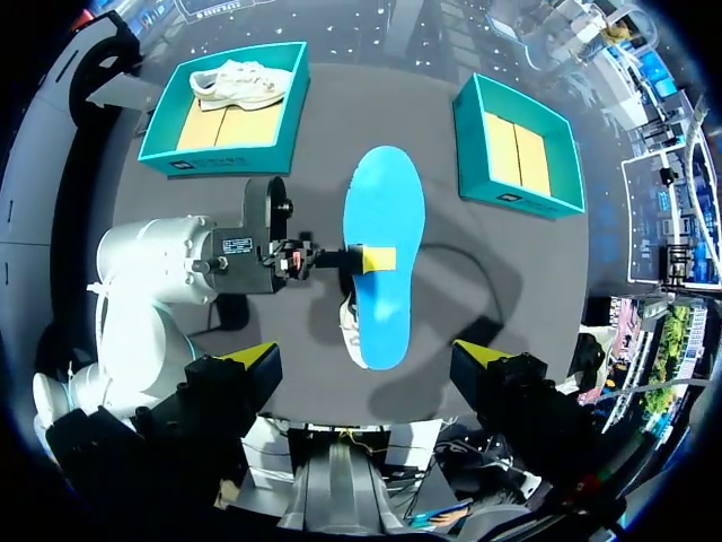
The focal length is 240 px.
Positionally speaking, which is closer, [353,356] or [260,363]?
[260,363]

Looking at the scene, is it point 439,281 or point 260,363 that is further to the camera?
point 439,281

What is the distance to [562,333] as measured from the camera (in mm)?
600

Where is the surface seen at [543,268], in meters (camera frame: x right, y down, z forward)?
(0.536, 0.024, 0.579)

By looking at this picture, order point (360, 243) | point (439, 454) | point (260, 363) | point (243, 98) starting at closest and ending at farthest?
point (260, 363)
point (360, 243)
point (243, 98)
point (439, 454)

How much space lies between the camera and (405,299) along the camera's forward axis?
0.252 metres

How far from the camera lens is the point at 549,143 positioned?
0.546 meters

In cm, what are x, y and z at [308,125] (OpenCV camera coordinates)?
(-13.8, -32.4, 50.1)

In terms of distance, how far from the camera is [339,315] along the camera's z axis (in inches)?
20.27

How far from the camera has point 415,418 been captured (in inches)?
21.24

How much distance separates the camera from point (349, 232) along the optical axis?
0.234m

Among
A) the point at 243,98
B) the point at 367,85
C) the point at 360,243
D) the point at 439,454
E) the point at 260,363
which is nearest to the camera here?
the point at 260,363

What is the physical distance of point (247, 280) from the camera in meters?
0.194

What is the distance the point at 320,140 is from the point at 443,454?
6.877 feet

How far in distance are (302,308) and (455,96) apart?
2.313ft

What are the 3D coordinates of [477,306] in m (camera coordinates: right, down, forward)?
(0.284, 0.118, 0.554)

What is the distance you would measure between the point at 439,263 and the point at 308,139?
0.425 meters

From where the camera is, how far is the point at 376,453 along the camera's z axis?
76.1cm

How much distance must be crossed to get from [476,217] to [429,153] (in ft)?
0.652

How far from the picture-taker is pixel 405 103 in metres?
0.526

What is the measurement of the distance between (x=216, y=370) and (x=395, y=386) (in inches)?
21.87

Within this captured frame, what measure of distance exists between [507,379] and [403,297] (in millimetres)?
189

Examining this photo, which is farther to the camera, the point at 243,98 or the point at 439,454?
the point at 439,454
